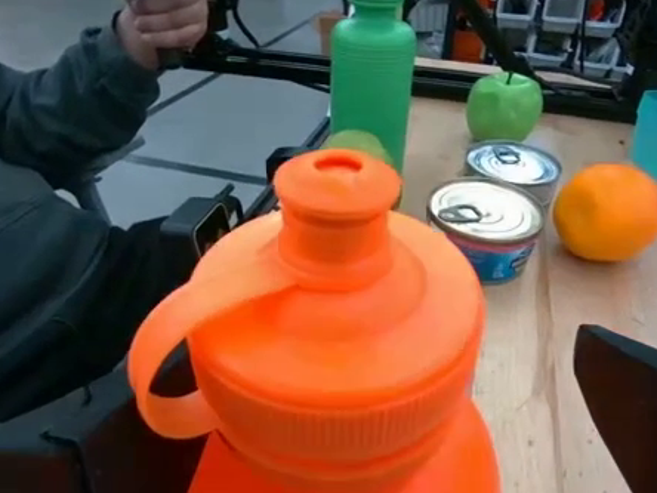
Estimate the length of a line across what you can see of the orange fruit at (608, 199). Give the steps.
True size ≈ 7.2 cm
Endpoints: (608, 163), (608, 261)
Size in the image = 261 - 163 = 98 px
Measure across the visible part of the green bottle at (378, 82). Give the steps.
True size ≈ 6.8 cm
Endpoints: (330, 81), (410, 84)
Size in the image = sqrt((410 - 330)^2 + (84 - 81)^2) = 80 px
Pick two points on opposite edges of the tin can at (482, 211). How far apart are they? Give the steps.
True size ≈ 8.2 cm
Endpoints: (456, 181), (525, 260)
Size in the image = sqrt((525 - 456)^2 + (260 - 181)^2) = 105 px
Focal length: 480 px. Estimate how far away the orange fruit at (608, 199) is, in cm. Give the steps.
Distance from the camera = focal length * true size / size in the image = 480 * 7.2 / 98 = 35.3 cm
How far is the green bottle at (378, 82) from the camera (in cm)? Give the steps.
Distance from the camera = focal length * true size / size in the image = 480 * 6.8 / 80 = 40.8 cm
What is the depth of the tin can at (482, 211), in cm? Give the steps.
Distance from the camera = focal length * true size / size in the image = 480 * 8.2 / 105 = 37.5 cm
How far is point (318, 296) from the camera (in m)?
0.073
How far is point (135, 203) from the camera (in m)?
1.984
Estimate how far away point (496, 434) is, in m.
0.254
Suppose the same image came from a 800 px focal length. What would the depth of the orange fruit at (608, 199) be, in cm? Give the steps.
Distance from the camera = focal length * true size / size in the image = 800 * 7.2 / 98 = 58.8 cm
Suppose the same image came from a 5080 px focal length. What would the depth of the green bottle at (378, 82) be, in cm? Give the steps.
Distance from the camera = focal length * true size / size in the image = 5080 * 6.8 / 80 = 431.8 cm
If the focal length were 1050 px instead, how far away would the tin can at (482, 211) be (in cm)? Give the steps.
Distance from the camera = focal length * true size / size in the image = 1050 * 8.2 / 105 = 82.0 cm
